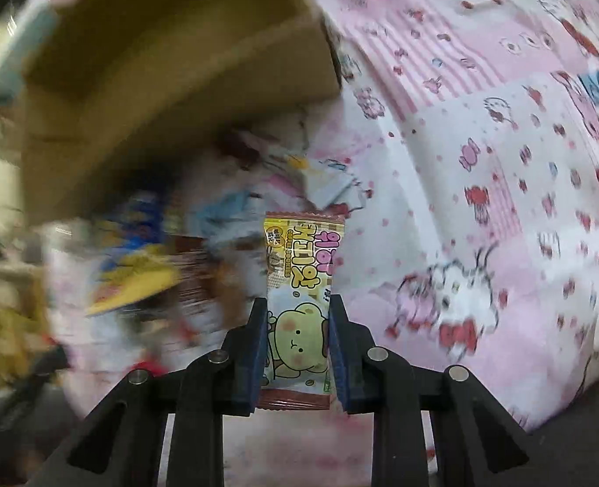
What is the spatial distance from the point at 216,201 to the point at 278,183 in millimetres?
42

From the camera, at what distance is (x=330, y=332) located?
0.10 m

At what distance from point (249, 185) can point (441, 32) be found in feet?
0.55

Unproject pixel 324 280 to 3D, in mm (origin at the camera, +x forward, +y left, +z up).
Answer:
(106, -10, -15)

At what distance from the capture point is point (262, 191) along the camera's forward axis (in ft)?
0.50

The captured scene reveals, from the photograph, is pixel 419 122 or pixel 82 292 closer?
pixel 419 122

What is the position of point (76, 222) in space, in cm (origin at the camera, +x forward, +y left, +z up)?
(21.6, 23.8, 2.0)

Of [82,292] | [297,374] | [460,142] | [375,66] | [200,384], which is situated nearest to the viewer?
[200,384]

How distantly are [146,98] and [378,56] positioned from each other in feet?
0.63

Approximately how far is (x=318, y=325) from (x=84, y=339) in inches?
10.34

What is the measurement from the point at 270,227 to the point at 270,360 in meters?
0.05

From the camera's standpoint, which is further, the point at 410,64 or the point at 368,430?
the point at 410,64

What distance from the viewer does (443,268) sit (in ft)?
0.38

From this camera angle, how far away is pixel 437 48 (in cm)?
12.5

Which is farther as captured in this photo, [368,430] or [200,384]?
[368,430]

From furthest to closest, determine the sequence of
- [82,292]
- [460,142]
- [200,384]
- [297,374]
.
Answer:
[82,292] → [460,142] → [297,374] → [200,384]

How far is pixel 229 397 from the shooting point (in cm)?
6.2

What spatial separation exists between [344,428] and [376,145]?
0.15 m

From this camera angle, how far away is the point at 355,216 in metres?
0.13

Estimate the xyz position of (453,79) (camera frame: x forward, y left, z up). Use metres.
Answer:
(0.120, -0.093, 0.098)

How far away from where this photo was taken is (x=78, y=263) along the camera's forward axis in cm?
21.2

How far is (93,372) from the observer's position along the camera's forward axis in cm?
19.3

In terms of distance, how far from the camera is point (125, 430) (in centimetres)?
4.3
